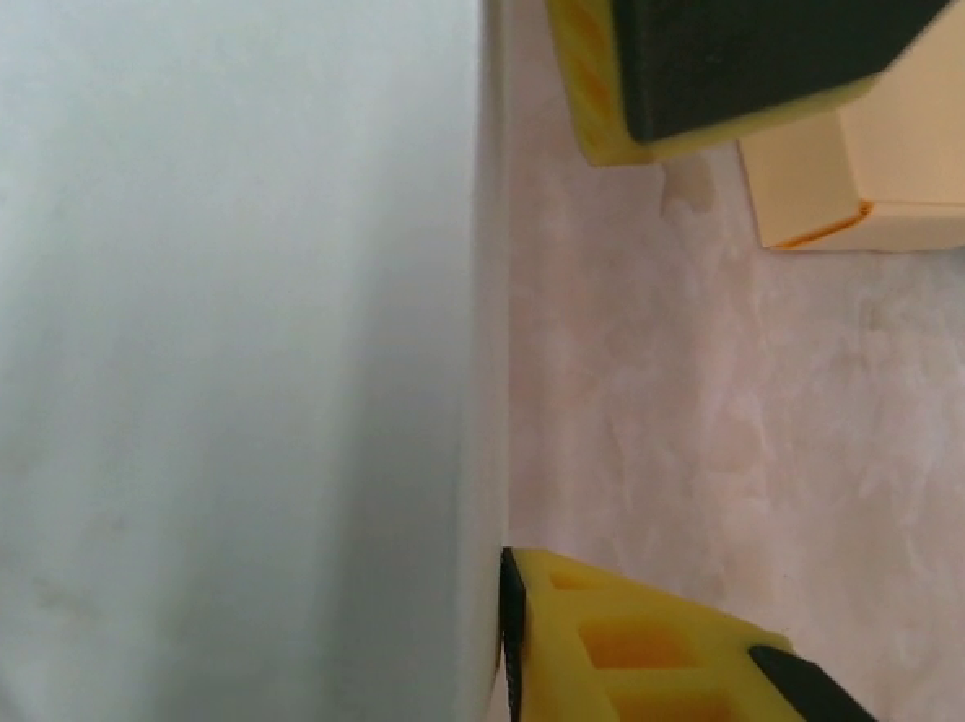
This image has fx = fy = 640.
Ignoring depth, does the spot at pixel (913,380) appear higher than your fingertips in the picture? yes
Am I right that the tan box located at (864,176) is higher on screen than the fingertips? yes
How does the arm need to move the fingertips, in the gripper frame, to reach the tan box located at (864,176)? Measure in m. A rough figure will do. 0.14 m right, then 0.03 m up, then 0.15 m forward
